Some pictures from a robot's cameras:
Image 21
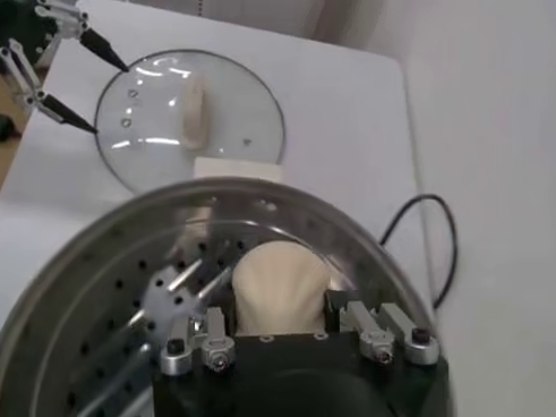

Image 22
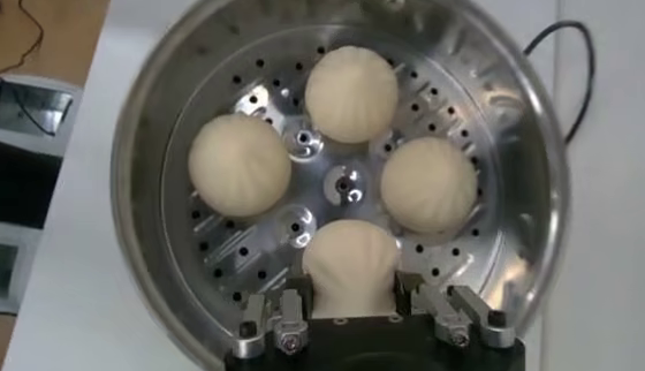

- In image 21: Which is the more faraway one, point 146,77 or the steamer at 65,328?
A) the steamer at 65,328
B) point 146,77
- B
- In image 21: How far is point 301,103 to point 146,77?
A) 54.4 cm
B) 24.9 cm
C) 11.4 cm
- B
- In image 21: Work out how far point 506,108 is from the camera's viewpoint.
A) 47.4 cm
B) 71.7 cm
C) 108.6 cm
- A
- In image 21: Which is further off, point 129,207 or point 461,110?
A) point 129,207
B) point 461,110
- B
